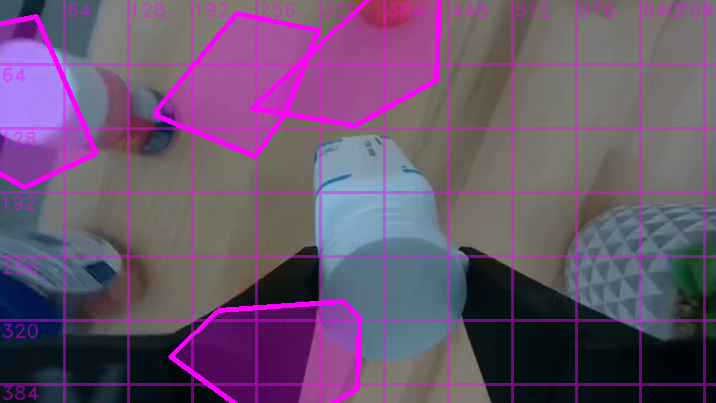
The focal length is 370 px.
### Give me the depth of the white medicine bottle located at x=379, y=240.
About 9.2cm

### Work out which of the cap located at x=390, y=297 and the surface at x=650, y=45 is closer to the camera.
The cap located at x=390, y=297

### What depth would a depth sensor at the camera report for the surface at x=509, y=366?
About 7.6cm

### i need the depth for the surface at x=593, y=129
About 34.5cm

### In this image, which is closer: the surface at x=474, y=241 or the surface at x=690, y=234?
The surface at x=690, y=234

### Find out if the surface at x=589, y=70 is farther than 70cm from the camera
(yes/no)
No

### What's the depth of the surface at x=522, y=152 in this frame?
About 34.9cm

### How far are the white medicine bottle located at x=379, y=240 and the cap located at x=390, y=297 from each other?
About 1.6cm

